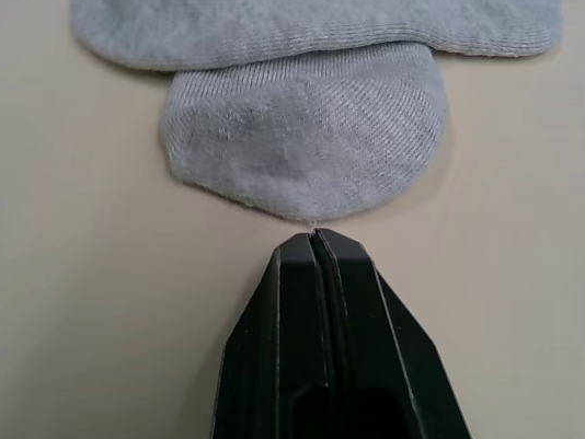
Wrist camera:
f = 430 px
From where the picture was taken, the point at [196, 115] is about 10.4 cm away.
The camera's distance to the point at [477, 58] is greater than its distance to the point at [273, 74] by 2.2 cm.
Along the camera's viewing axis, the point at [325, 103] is 9.7 cm out.
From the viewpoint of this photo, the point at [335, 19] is 11.9 cm away.
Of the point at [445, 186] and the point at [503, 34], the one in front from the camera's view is the point at [445, 186].
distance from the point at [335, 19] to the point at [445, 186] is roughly 5.6 cm
